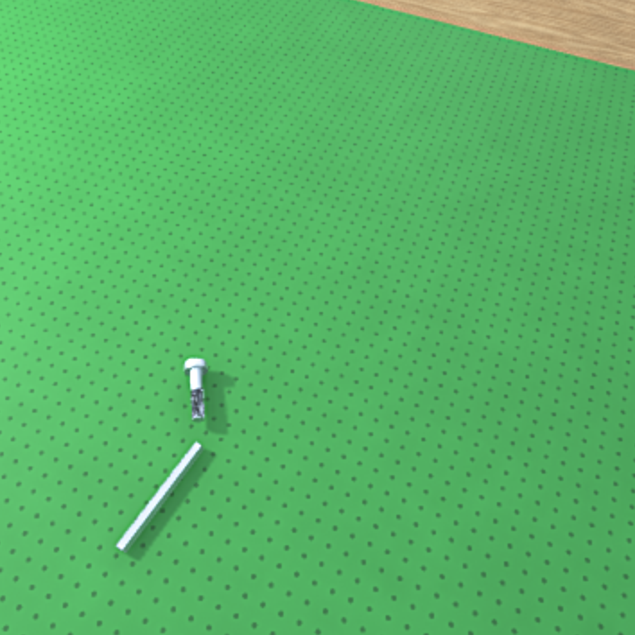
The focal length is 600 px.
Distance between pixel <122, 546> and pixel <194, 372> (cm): 11
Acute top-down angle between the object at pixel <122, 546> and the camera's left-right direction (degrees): 60
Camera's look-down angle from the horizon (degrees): 55
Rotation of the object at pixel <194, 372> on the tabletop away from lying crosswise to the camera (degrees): 81
